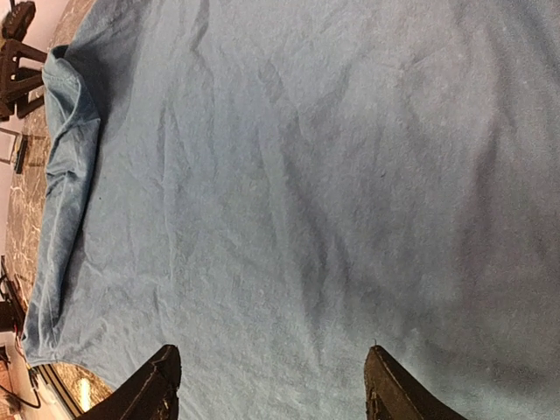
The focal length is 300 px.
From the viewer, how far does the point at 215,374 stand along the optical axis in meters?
0.164

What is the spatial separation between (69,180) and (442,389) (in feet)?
1.067

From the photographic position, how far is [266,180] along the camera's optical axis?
6.15 inches

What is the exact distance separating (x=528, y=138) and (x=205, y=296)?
0.187 m

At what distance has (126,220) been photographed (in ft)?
0.715

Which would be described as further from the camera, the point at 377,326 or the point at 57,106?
the point at 57,106

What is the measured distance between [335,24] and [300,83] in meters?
0.041

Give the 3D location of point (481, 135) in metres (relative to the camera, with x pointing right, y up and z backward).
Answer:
(0.090, 0.032, -0.104)

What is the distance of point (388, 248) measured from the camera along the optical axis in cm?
12.3

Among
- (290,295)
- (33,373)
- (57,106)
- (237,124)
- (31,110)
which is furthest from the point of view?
(33,373)

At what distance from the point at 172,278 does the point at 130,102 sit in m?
0.159

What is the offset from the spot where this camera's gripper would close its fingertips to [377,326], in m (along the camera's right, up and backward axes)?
(0.047, 0.000, -0.028)

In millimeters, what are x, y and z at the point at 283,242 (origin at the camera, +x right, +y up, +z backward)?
(6, -16, -148)

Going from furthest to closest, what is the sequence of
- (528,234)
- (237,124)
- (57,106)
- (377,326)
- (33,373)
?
(33,373) → (57,106) → (237,124) → (377,326) → (528,234)

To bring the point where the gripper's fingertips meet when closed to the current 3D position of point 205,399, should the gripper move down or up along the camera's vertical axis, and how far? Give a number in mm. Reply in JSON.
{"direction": "down", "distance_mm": 73}

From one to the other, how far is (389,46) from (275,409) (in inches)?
7.93

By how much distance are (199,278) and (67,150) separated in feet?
0.628

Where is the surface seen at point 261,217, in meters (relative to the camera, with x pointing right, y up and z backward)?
(-0.006, -0.004, -0.156)

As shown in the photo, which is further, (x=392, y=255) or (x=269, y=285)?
(x=269, y=285)

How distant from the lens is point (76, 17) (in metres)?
0.394

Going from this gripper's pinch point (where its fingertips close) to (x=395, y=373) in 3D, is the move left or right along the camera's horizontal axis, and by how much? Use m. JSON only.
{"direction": "right", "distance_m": 0.035}

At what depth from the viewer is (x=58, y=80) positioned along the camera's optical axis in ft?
0.686

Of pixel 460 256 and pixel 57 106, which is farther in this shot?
pixel 57 106

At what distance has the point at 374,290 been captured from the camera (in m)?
0.124

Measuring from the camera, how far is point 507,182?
0.098m

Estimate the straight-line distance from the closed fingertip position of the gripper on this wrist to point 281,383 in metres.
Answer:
0.063

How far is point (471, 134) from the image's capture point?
0.107m
